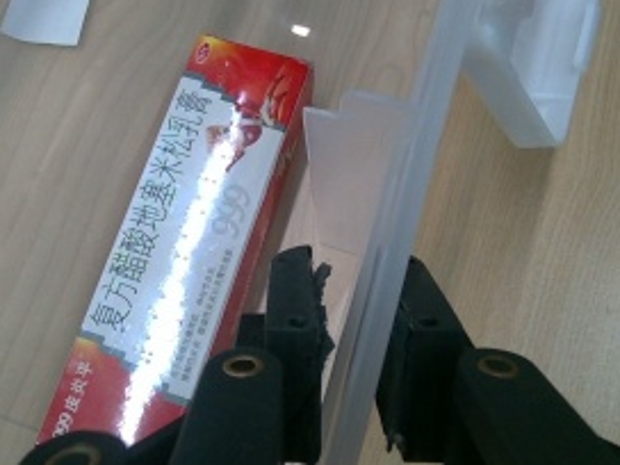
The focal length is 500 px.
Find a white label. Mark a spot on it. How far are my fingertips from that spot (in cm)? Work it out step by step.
Where the fingertips would meet: at (336, 288), depth ≈ 11.2 cm
White label: at (46, 12), depth ≈ 20.2 cm
Forward = object depth - fingertip depth = 20.2 - 11.2 = 9.0 cm
Right of the fingertips ≈ -11.1 cm
Down from the fingertips ≈ -10.8 cm
Straight-line distance = sqrt(forward^2 + right^2 + down^2) = sqrt(9.0^2 + (-11.1)^2 + (-10.8)^2) = 17.9 cm
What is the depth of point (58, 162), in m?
0.186
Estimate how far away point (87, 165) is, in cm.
18.5
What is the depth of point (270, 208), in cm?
15.8
